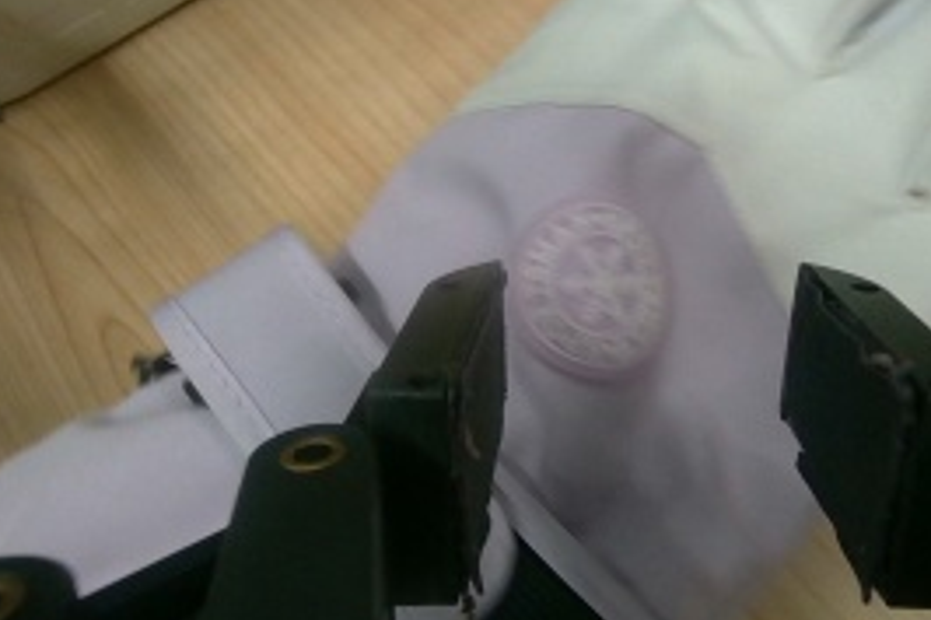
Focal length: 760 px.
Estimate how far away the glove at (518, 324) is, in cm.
13.5
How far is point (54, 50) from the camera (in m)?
0.22
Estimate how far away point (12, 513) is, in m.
0.12
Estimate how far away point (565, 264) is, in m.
0.13
